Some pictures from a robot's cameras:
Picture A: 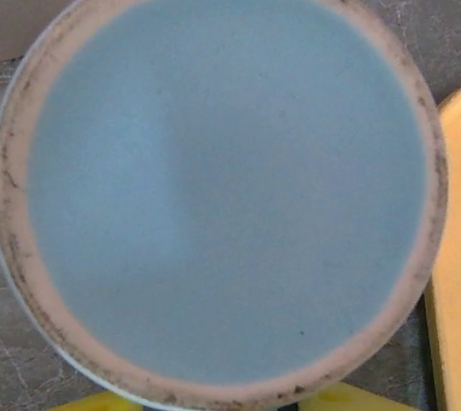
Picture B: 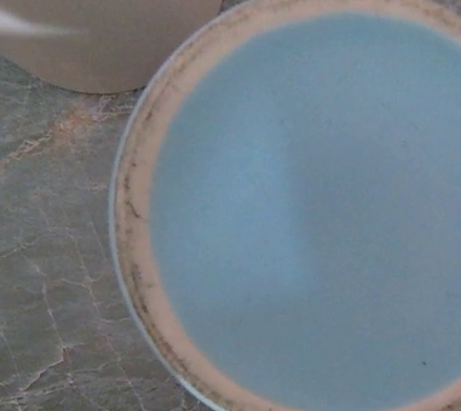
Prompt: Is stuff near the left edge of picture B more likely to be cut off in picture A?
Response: yes

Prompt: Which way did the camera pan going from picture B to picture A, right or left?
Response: right

